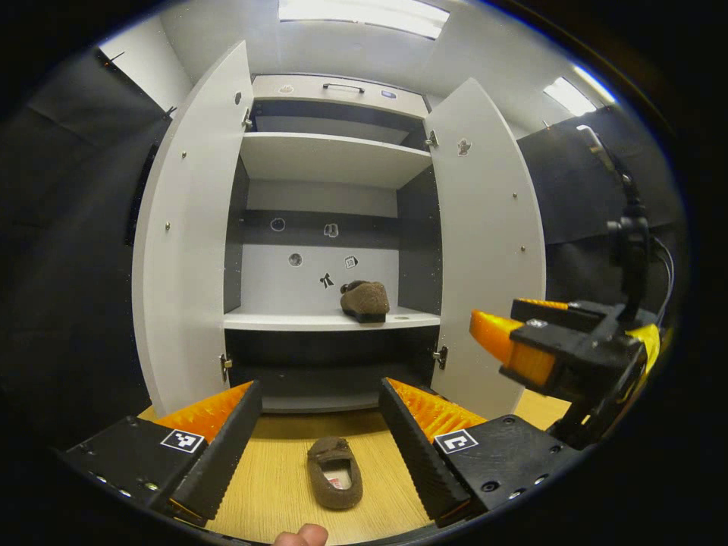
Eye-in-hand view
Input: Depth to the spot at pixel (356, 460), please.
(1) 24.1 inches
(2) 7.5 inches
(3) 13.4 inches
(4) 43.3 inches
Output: 3
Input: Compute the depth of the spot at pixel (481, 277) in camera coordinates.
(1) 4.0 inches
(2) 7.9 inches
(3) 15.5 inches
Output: 3
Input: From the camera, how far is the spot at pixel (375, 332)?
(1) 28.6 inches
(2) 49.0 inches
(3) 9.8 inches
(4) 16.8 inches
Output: 1
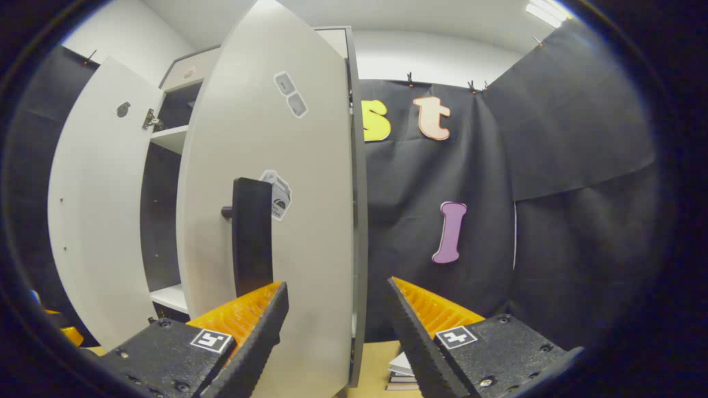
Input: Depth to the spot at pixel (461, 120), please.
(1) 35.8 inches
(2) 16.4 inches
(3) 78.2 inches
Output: 1
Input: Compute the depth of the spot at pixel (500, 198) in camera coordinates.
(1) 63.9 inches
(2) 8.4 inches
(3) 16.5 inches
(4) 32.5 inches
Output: 4
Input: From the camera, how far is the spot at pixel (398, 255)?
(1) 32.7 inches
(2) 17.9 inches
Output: 1
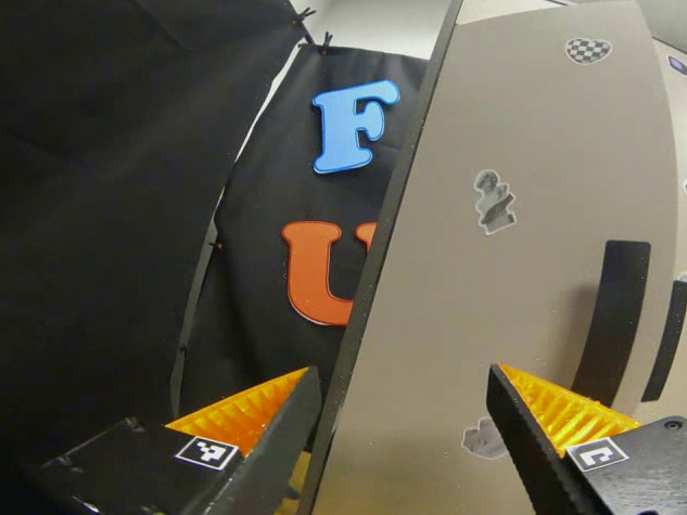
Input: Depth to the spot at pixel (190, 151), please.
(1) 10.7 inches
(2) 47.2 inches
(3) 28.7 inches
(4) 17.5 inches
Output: 3
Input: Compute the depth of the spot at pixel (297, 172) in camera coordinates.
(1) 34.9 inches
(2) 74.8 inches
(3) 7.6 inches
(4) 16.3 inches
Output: 1
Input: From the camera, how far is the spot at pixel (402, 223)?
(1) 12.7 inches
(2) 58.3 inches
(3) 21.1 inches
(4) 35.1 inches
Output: 1
